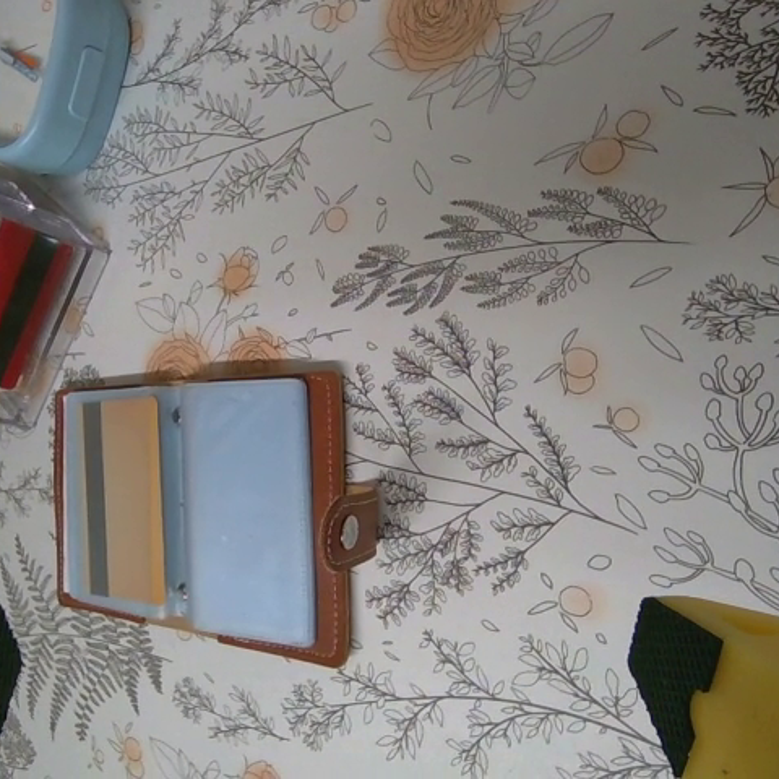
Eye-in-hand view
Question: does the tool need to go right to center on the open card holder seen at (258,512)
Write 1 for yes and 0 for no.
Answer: 0

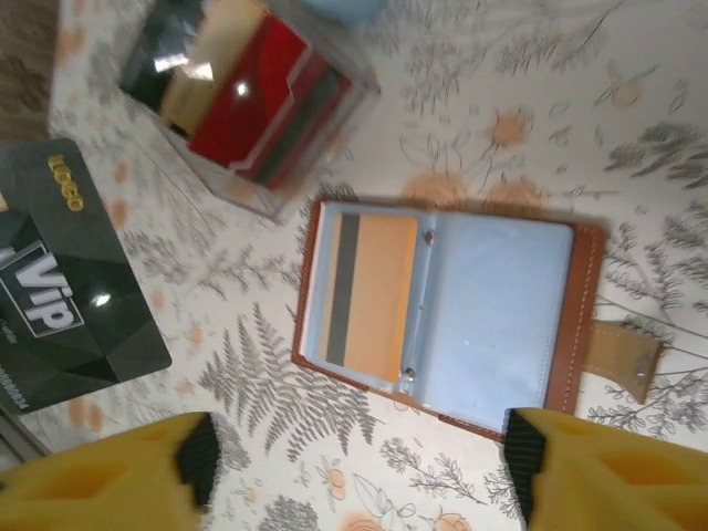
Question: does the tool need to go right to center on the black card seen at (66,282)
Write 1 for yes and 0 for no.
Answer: 0

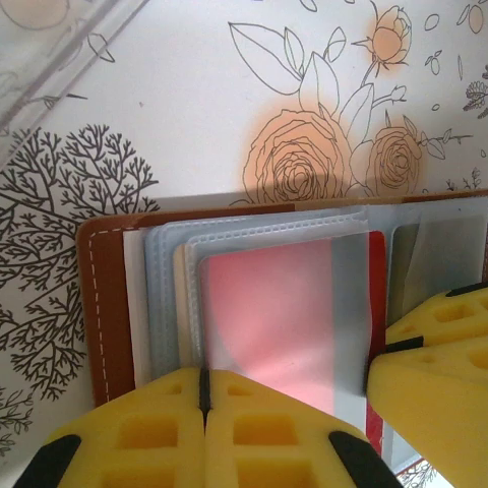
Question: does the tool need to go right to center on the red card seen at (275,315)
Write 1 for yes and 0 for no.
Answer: 1

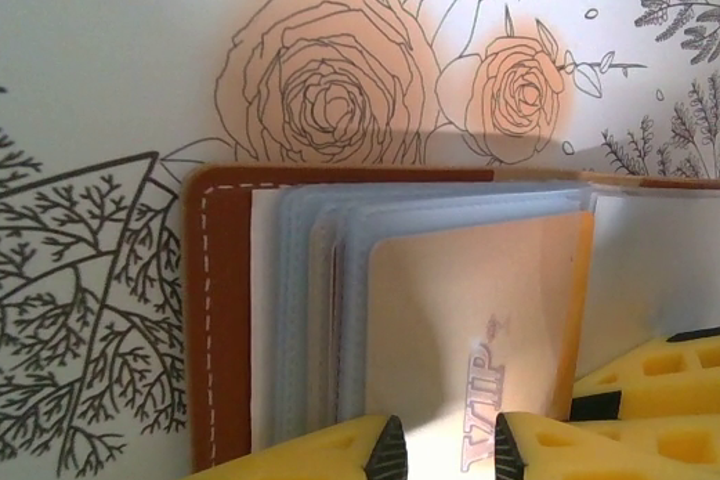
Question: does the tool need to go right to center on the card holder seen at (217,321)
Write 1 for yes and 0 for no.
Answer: 0

